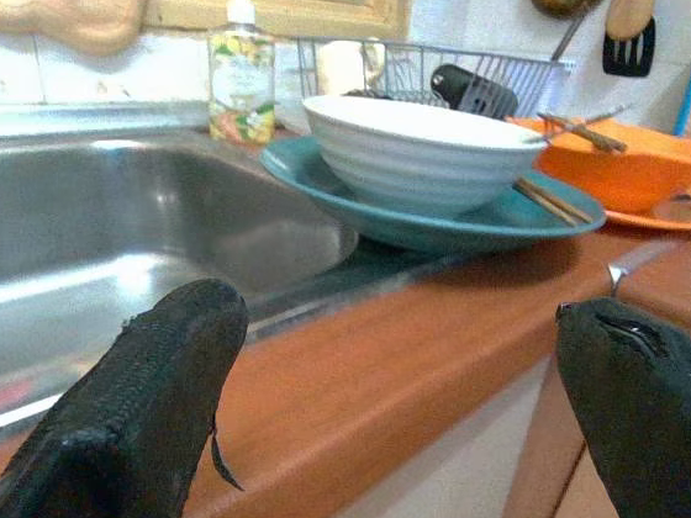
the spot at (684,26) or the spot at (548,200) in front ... the spot at (548,200)
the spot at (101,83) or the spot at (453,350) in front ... the spot at (453,350)
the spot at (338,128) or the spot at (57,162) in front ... the spot at (338,128)
